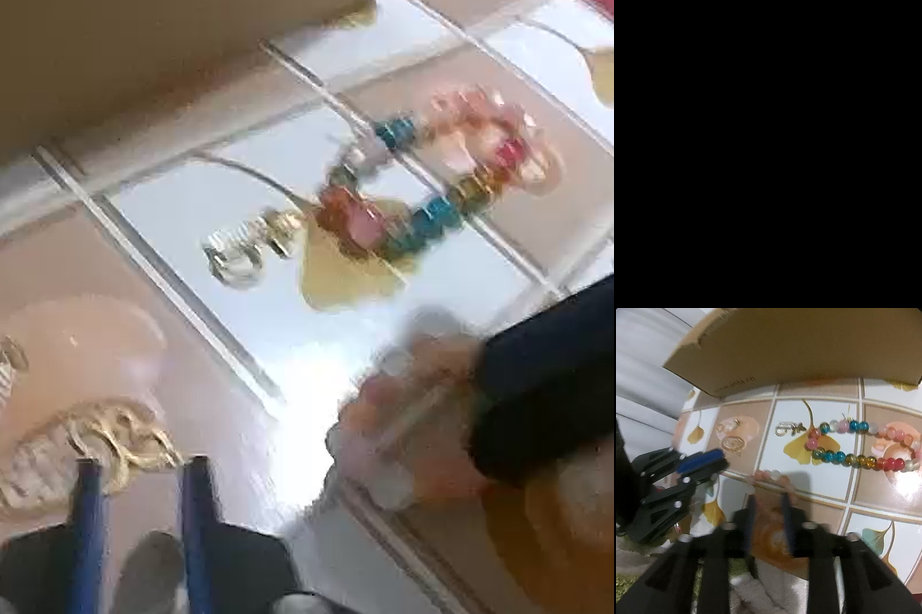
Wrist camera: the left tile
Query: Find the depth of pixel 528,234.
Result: 222 mm.
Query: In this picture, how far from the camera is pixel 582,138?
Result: 270 mm.
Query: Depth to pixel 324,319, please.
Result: 177 mm.
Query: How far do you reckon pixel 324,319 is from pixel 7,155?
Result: 97 mm.
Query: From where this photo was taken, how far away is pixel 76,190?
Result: 182 mm.
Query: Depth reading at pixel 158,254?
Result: 176 mm.
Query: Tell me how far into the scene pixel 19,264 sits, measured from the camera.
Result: 162 mm.
